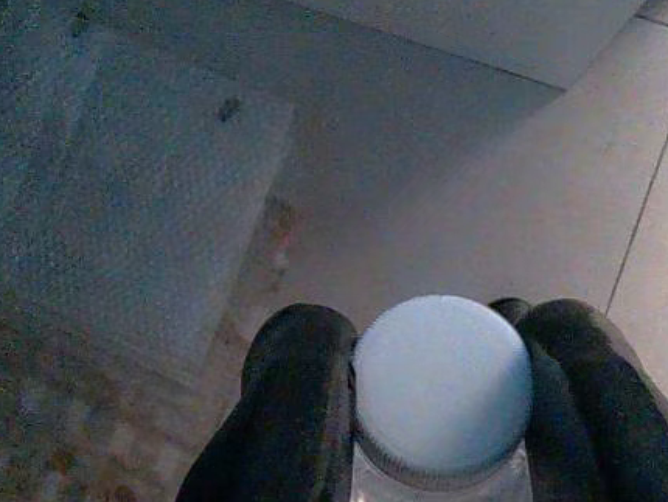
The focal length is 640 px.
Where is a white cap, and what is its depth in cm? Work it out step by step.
Position in the image: (441, 367)
Endpoints: (442, 296), (442, 485)
Apparent span = 485 - 296 = 189 px
True span: about 2.6 cm
Distance = focal length * true span / apparent span = 640 * 2.6 / 189 = 8.8 cm
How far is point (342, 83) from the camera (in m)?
0.608
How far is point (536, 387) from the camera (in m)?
0.084
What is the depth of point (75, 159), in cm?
62.2
